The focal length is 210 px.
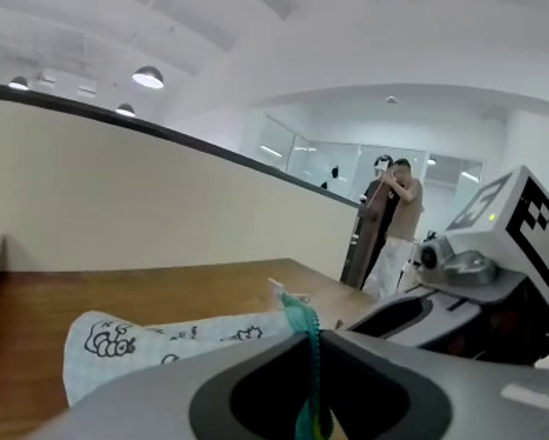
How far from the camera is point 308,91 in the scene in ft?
7.16

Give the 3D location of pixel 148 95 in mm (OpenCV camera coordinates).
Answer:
(-2801, -2653, 3959)

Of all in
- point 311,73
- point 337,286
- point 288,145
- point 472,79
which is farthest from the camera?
point 288,145

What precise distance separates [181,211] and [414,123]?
3854 millimetres

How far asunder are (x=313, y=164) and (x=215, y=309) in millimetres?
4241

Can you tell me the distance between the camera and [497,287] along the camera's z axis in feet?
0.21

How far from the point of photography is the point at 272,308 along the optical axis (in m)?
0.37

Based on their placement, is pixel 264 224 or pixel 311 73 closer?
pixel 264 224

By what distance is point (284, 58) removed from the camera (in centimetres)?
243.4

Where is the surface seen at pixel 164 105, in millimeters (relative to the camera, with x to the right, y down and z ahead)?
(-2507, -2528, 4234)

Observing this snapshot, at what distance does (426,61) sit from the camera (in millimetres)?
1241

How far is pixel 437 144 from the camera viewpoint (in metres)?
2.63

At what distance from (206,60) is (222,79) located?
742 millimetres

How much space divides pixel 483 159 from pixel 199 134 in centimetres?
494.1

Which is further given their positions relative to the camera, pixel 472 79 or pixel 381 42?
pixel 381 42

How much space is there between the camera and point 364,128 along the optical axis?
3482mm

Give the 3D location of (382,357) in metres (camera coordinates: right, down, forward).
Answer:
(0.039, 0.053, 0.063)

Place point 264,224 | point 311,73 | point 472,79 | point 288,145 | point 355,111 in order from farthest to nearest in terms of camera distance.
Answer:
point 288,145 → point 355,111 → point 311,73 → point 472,79 → point 264,224

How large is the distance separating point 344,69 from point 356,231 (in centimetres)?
170.2

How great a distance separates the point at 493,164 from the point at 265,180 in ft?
11.79

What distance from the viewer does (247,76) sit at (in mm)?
2969

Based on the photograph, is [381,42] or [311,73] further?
[311,73]

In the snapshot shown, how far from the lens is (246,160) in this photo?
537 millimetres
